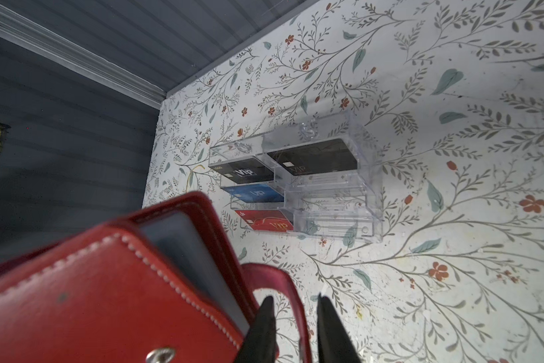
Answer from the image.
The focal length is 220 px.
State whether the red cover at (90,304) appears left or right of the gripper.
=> Left
